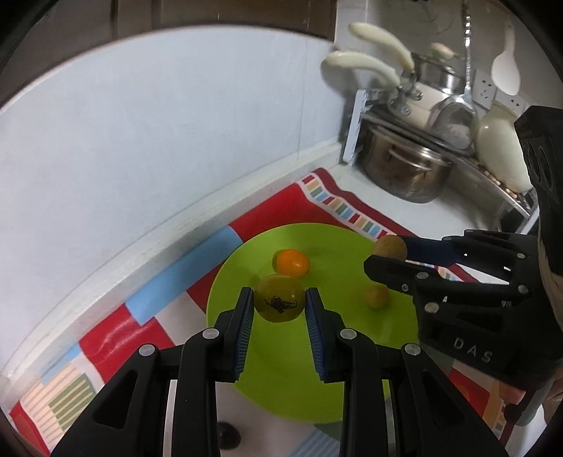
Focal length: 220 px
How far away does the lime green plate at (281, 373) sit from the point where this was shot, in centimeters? 16.2 cm
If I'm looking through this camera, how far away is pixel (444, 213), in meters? 0.341 m
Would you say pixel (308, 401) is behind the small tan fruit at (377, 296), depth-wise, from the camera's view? No
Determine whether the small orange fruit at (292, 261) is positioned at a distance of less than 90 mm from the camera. No
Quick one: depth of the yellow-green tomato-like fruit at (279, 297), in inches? 4.2 in
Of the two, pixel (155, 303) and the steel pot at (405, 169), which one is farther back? The steel pot at (405, 169)
